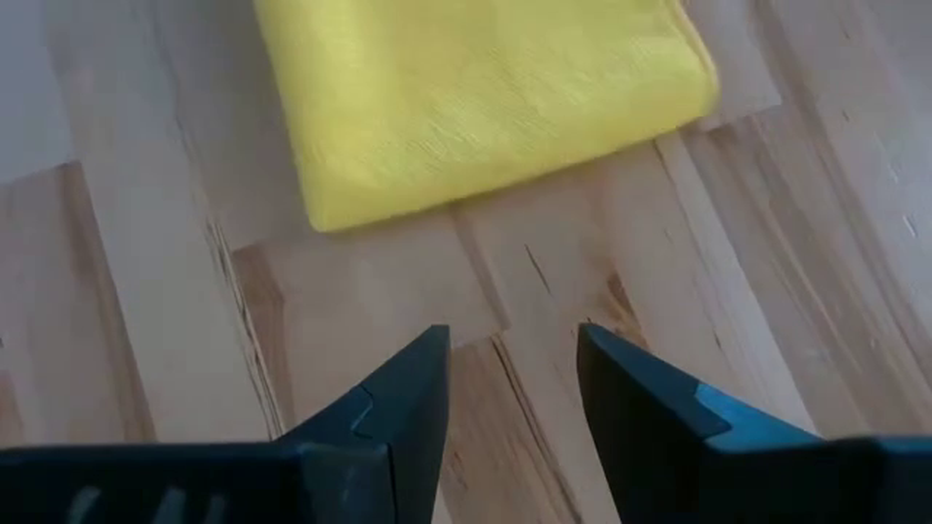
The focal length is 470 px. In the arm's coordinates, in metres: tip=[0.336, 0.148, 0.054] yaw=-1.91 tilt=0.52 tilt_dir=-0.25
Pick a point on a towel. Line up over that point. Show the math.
Towel: pixel (481, 102)
Spot straight below the gripper: (512, 342)
Gap right in the image ≈ -0.010 m
Gap up in the image ≈ 0.080 m
Image right, in the arm's axes = (cos(yaw), sin(yaw)) = (cos(-1.91), sin(-1.91)) = (-0.333, -0.943)
Image up, in the arm's axes = (-sin(yaw), cos(yaw)) = (0.943, -0.333)
Move = gap right × image right + gap up × image up = -0.010 × (-0.333, -0.943) + 0.080 × (0.943, -0.333) = (0.079, -0.017) m
Target = tip + move = (0.336, 0.148) + (0.079, -0.017) = (0.415, 0.131) m
Distance to move = √(0.079² + (-0.017)²) = 0.081 m
Already lined up (within 0.02 m)? 0.081 ≥ 0.02, so no
